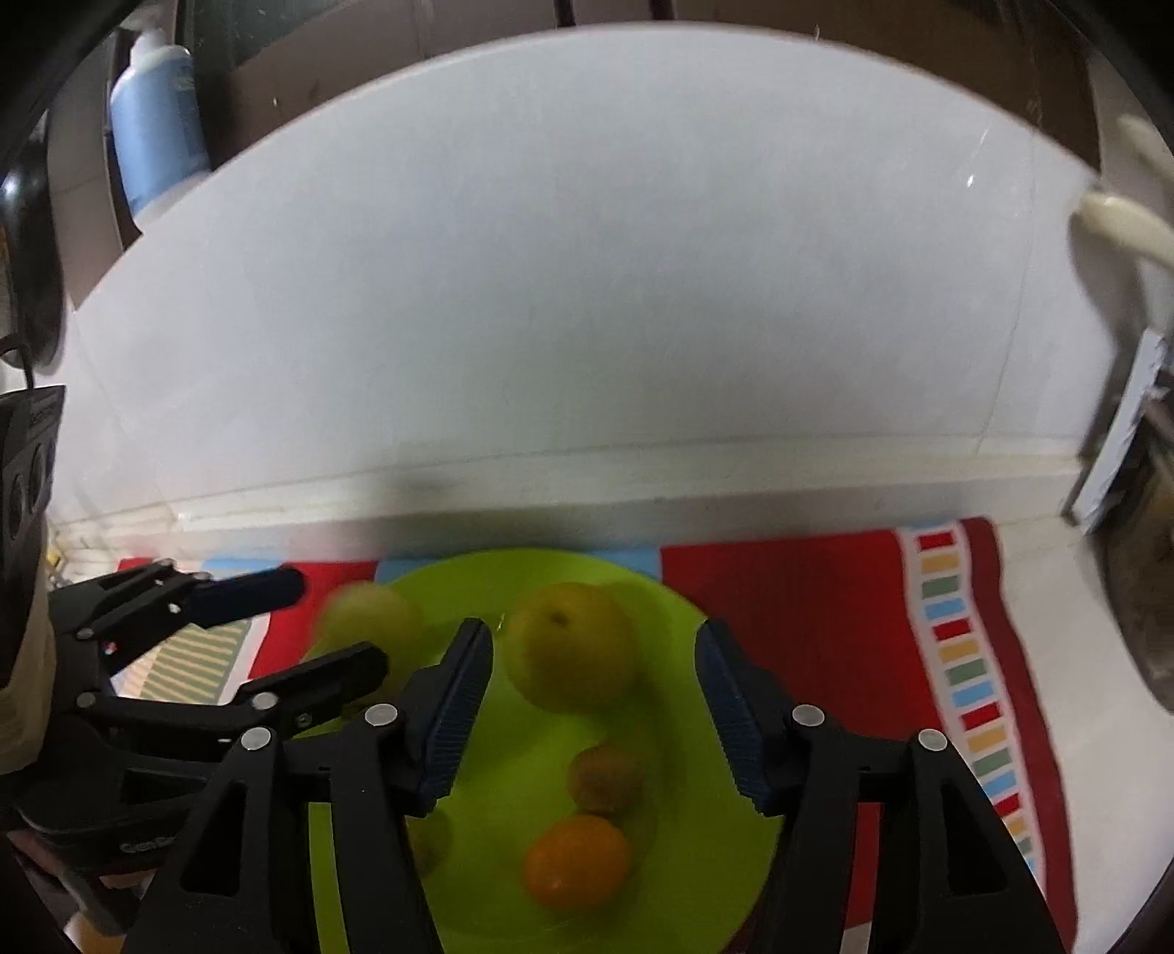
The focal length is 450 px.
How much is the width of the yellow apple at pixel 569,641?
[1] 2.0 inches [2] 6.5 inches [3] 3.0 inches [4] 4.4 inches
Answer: [1] 2.0 inches
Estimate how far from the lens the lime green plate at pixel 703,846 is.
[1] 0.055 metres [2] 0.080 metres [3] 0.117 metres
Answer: [3] 0.117 metres
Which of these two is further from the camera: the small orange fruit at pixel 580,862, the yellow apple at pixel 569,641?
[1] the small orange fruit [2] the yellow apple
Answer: [2] the yellow apple
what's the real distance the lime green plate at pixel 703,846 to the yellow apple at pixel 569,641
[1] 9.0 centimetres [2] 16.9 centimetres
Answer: [1] 9.0 centimetres
